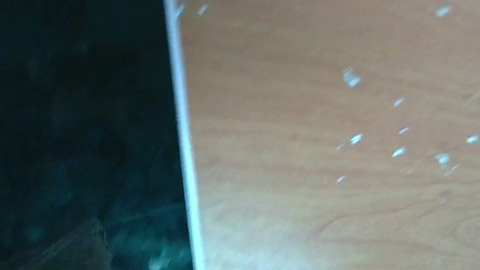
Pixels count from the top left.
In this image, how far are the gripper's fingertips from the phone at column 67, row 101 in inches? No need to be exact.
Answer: 4 in.
